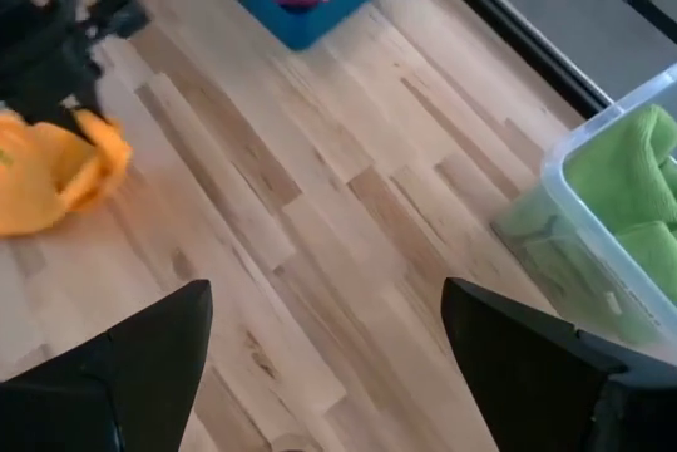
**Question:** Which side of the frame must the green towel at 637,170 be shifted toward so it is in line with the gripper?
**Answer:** left

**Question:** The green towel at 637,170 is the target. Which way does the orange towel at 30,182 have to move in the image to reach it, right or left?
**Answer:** right

